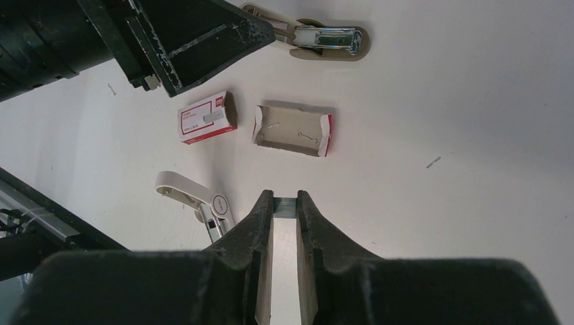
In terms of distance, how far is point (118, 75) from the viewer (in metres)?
0.380

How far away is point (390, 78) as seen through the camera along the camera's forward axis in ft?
0.767

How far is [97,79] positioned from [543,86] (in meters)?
0.488

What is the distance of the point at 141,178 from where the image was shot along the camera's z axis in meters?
0.368

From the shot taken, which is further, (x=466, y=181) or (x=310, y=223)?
(x=466, y=181)

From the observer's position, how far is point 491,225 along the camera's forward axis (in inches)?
8.16

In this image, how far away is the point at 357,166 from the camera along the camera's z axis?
24.8cm

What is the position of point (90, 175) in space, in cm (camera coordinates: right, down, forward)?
(-28.7, 1.8, 41.5)

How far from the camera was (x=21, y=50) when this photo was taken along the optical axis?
0.502 feet

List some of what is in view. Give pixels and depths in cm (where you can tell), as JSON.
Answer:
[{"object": "closed red-and-white box", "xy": [208, 118], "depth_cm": 29.5}, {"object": "staples", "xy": [285, 207]}, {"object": "open cardboard tray", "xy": [293, 130], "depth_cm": 27.2}]

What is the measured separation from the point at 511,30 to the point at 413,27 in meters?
0.064

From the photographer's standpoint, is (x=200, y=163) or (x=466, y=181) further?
(x=200, y=163)

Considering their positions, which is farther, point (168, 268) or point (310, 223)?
point (310, 223)

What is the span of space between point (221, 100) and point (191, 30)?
0.387 feet

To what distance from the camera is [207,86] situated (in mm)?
316

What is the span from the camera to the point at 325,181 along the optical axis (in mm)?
261

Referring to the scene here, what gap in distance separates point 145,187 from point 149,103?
4.12 inches

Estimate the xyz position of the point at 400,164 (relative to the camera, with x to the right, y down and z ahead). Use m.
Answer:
(0.089, 0.002, 0.233)
